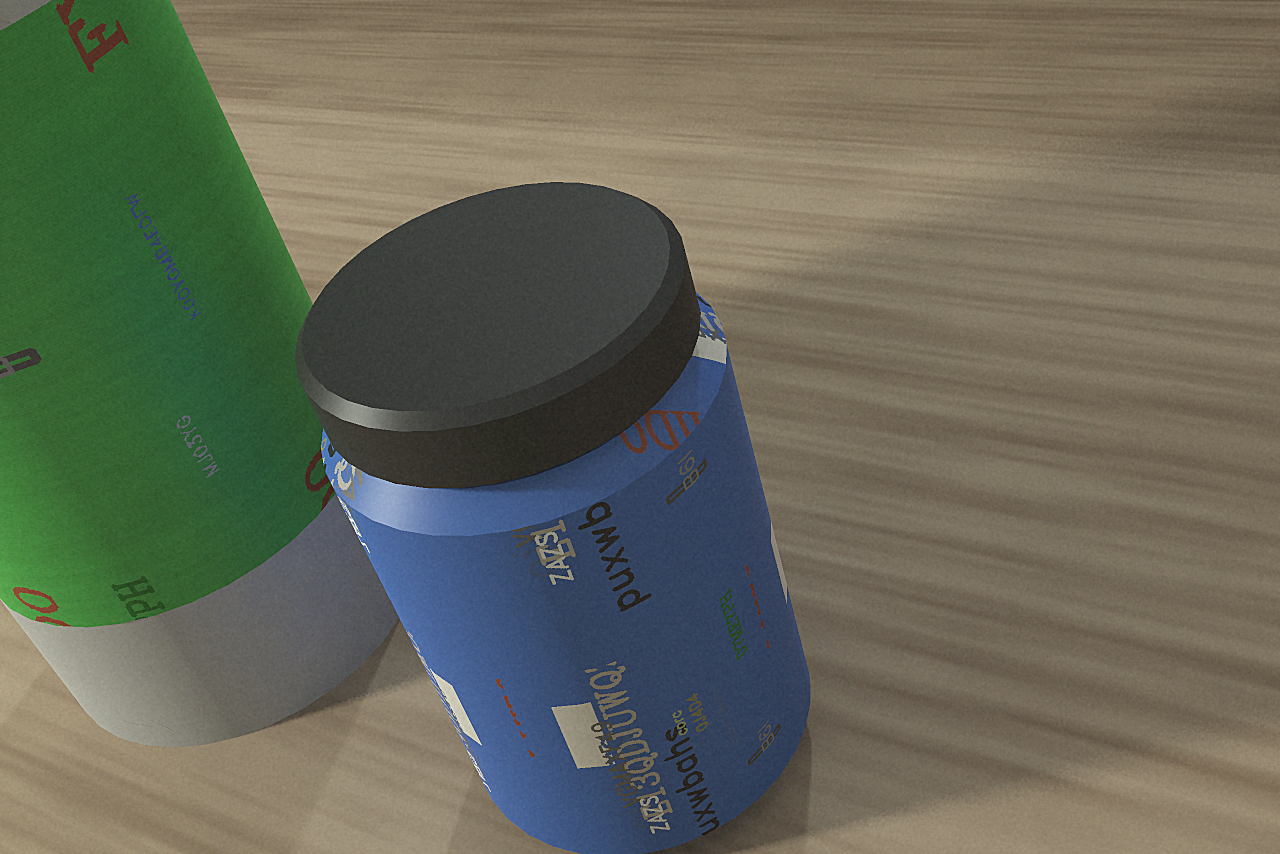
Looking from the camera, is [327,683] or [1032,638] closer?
[1032,638]

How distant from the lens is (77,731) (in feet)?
1.068

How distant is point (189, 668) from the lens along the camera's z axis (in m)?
0.298

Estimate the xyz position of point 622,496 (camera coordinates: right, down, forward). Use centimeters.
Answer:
(-0.3, 1.0, 20.8)

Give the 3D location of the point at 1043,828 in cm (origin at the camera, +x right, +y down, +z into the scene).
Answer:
(7.0, 7.0, 25.0)

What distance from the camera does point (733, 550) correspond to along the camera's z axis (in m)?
0.232

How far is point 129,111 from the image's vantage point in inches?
9.62

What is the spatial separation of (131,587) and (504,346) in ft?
0.389

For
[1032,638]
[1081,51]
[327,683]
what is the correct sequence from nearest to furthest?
1. [1032,638]
2. [327,683]
3. [1081,51]

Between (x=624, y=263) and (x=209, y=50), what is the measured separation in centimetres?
47.9

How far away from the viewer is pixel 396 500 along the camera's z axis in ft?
0.700

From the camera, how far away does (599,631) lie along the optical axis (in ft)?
0.727

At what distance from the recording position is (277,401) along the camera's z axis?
0.285 meters

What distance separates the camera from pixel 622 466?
20.8 centimetres

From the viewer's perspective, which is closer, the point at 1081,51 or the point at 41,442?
the point at 41,442

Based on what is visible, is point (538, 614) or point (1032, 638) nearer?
point (538, 614)

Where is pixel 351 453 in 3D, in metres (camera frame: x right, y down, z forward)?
(-0.043, 0.004, 0.212)

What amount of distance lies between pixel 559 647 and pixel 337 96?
0.391 metres

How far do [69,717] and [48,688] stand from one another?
0.045 ft

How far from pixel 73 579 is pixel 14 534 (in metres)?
0.014

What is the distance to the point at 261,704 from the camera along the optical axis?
1.012 ft

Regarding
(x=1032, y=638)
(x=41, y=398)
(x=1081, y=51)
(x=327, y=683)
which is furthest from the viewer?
(x=1081, y=51)

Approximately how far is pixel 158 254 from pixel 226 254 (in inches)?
0.65
